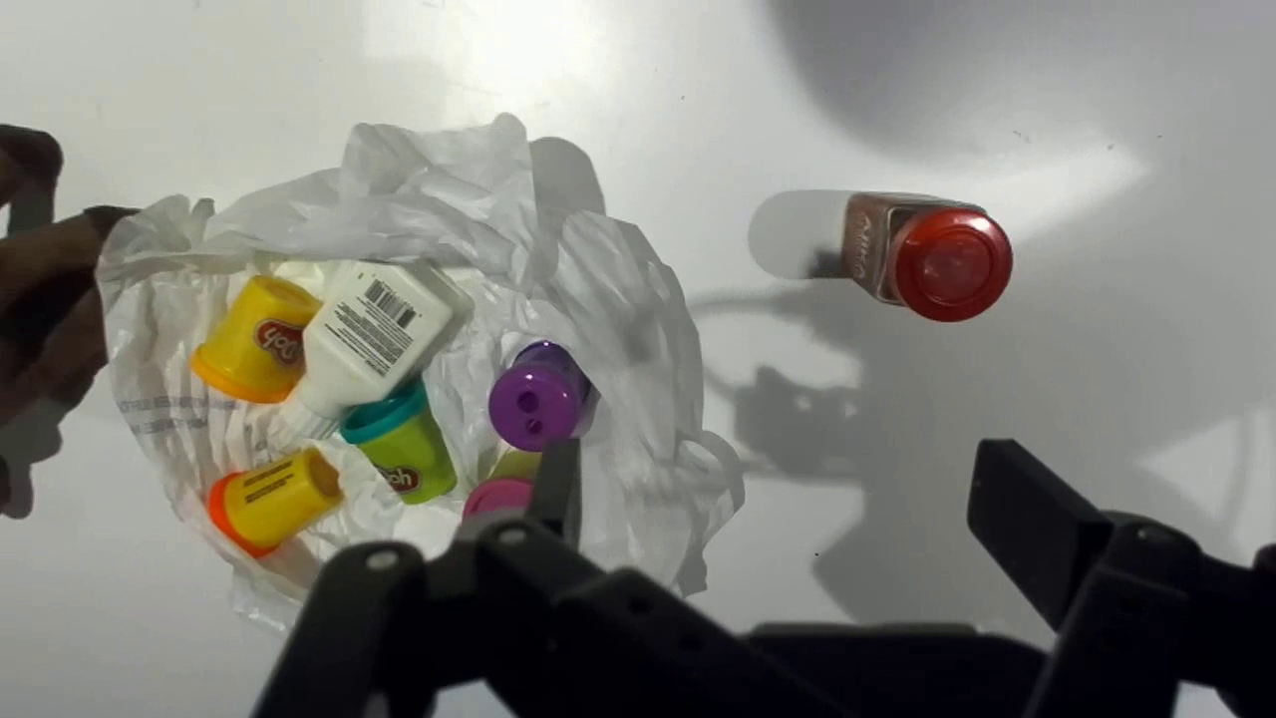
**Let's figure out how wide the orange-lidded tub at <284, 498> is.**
Maybe 4.3 centimetres.

